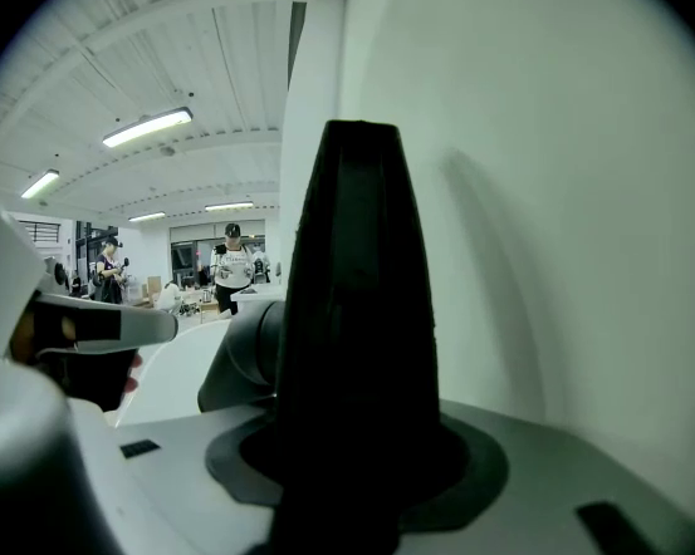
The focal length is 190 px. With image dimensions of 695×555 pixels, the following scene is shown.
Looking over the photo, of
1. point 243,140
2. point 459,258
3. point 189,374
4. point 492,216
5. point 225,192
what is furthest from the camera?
point 225,192

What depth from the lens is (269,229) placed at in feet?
17.42

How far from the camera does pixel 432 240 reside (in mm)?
176

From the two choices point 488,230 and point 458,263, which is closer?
point 488,230

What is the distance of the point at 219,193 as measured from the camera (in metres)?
3.68

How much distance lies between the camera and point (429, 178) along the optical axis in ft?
0.58

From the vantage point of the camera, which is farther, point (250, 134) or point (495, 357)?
point (250, 134)

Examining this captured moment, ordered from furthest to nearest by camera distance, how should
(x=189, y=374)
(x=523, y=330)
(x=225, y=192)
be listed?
(x=225, y=192) → (x=189, y=374) → (x=523, y=330)

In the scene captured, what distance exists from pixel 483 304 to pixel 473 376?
0.06m

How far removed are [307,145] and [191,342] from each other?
1.10 m

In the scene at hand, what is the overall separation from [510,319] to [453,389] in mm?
89

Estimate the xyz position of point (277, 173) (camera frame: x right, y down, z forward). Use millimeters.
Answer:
(-1422, -2107, 3530)

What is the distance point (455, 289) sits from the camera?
5.82 inches

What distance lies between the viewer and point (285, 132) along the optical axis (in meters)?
0.50

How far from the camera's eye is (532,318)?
0.08 metres

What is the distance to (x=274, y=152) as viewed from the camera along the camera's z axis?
272.6 cm

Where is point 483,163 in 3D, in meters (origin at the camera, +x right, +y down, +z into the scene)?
(0.098, -0.087, 0.112)

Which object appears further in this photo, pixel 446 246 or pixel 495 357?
pixel 446 246

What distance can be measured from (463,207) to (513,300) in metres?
0.08

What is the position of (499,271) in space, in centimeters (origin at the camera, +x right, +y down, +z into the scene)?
(10.2, -0.6, 10.6)

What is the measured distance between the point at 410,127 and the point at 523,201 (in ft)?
0.59

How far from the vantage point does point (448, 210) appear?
0.15m

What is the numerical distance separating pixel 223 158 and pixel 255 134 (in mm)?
944
